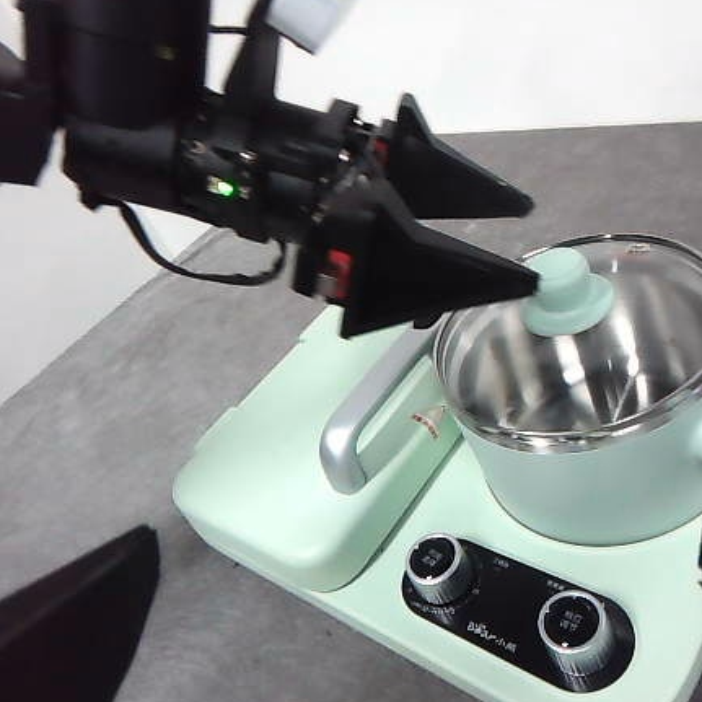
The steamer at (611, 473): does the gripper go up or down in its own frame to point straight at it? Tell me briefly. It's down in the gripper's frame.
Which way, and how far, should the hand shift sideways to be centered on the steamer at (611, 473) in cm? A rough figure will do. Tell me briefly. Approximately 9 centimetres right.
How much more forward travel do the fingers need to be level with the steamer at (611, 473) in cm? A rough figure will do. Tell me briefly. About 20 centimetres along the axis.
